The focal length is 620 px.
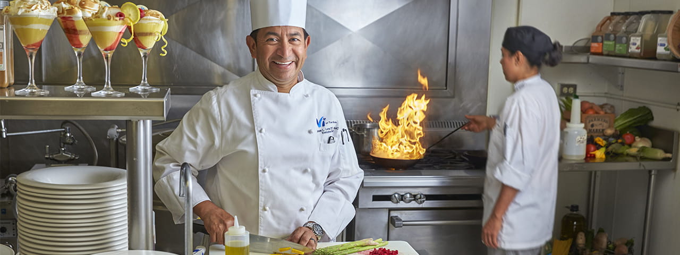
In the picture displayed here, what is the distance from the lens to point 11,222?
9.10ft

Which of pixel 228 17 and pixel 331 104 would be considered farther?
pixel 228 17

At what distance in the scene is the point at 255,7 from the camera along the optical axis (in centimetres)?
205

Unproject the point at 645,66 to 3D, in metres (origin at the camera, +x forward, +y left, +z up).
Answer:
(2.81, -1.39, 0.28)

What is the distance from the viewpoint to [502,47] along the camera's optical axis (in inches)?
112

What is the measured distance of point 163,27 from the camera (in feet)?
5.12

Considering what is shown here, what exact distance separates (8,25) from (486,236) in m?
2.10

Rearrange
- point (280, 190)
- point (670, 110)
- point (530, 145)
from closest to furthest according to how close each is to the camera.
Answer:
point (280, 190), point (530, 145), point (670, 110)

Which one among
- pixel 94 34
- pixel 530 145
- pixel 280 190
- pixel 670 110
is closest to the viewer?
pixel 94 34

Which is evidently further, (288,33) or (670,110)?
(670,110)

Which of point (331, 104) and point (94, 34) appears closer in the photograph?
point (94, 34)

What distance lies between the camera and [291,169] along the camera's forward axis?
2047 millimetres

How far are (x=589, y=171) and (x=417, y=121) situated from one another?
3.77 ft

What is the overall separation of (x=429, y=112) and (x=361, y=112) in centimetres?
39

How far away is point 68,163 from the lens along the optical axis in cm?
318

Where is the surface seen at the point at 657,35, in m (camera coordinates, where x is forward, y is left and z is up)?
(2.88, -1.48, 0.43)

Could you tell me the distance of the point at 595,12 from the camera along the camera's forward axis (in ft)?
11.7

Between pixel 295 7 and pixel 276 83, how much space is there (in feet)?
0.86

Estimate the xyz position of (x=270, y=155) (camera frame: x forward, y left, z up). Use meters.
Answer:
(2.02, 0.23, -0.09)

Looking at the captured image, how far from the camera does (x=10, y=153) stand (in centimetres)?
320

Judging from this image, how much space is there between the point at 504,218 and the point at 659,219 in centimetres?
102

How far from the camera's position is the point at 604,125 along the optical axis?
3.22 metres

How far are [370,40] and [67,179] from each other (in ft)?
7.36
